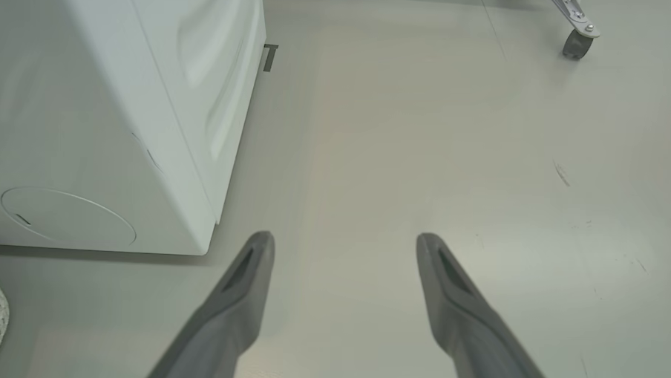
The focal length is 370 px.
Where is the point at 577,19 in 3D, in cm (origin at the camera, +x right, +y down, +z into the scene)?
(46.3, -32.5, 70.8)

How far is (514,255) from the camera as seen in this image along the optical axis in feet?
1.437

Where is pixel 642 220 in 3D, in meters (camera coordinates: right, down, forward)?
(0.416, 0.043, 0.486)

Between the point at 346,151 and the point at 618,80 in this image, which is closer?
the point at 346,151

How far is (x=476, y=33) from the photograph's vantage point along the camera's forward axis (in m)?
0.762

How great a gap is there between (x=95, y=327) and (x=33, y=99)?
24.2 cm

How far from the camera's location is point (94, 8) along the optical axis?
0.602 ft

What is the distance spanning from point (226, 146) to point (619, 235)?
513 mm

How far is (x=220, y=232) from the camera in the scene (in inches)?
16.87

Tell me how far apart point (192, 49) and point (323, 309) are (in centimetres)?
27.6

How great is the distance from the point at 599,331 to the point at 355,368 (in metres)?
0.271

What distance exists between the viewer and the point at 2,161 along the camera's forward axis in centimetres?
25.4

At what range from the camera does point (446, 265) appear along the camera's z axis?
9.3cm

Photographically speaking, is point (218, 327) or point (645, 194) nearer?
point (218, 327)

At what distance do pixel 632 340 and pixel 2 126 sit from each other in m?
0.592

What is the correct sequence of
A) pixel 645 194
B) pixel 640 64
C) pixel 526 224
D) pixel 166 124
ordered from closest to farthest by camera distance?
pixel 166 124 → pixel 526 224 → pixel 645 194 → pixel 640 64

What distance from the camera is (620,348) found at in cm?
37.2

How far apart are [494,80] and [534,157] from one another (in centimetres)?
18.7

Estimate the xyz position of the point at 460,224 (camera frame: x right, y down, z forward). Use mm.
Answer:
(158, 46, 461)

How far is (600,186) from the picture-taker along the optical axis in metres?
0.522

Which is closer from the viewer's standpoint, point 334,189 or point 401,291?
point 401,291

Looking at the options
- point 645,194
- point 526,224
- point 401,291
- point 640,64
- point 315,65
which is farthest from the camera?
point 640,64

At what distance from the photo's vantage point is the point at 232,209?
0.450m
